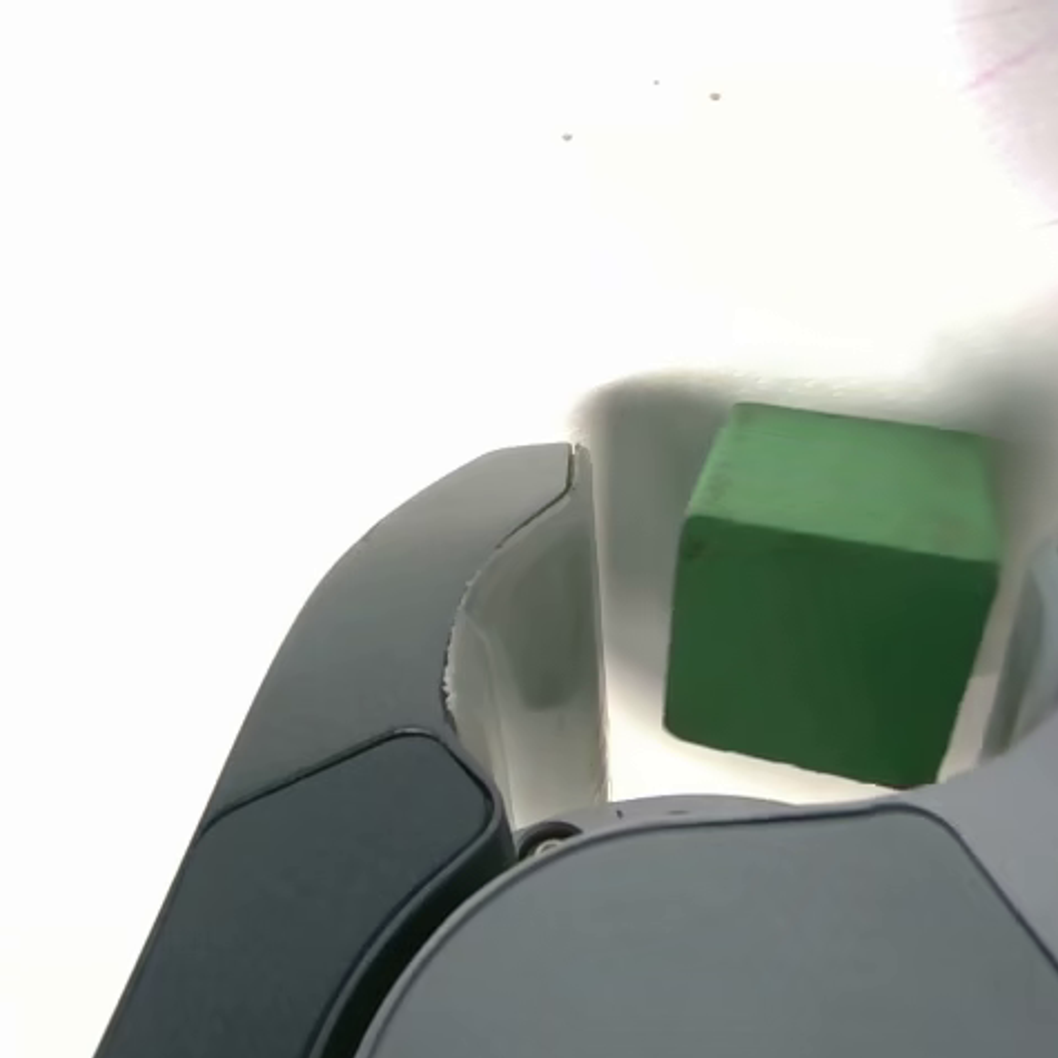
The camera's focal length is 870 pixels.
Check whether the green cube measures more than 0.6 in from side to side.
yes
Please report the distance between the lens and the green cube. Roughly is fine.
4 in
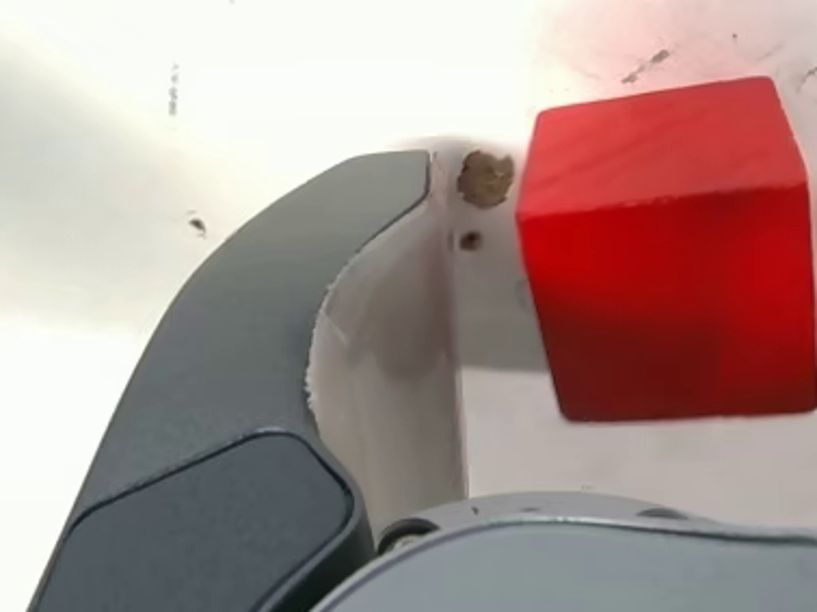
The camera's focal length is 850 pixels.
Check whether the red cube measures more than 2.9 in from side to side.
no
Please report the distance between the lens and the red cube. Roughly is fine.
4 in
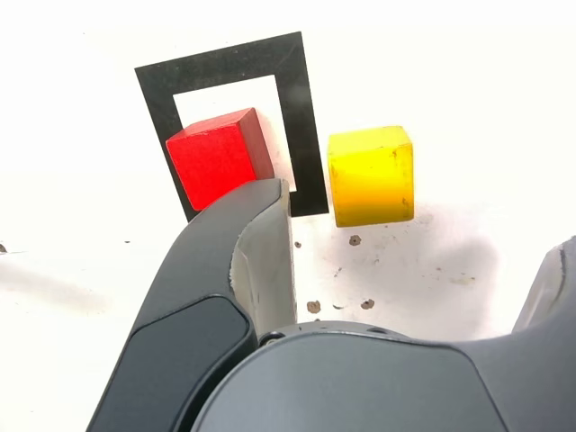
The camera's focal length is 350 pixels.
Check whether the yellow cube located at x=372, y=176 measures more than 2.2 in from side to side.
no
Please report the distance between the lens and the red cube located at x=216, y=162. Roughly is fine.
7 in
